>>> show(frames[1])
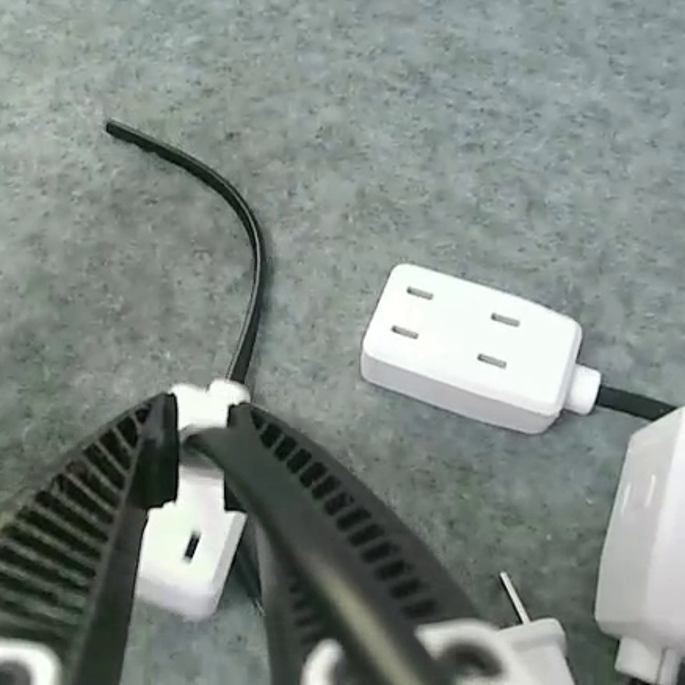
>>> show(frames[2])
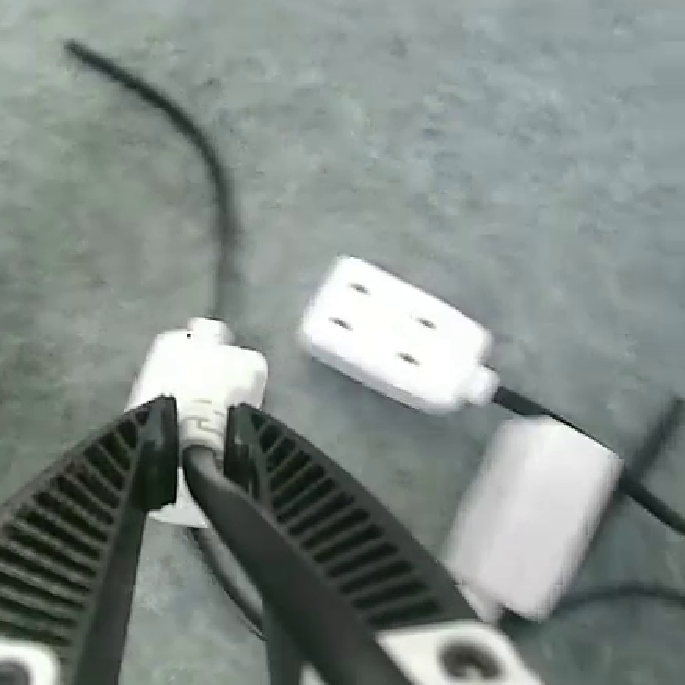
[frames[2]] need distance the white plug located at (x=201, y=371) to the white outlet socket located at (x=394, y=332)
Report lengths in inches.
3 inches

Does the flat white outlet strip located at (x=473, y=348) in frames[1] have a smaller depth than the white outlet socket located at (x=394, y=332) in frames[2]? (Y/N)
Y

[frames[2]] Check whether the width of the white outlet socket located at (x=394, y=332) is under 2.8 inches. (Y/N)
Y

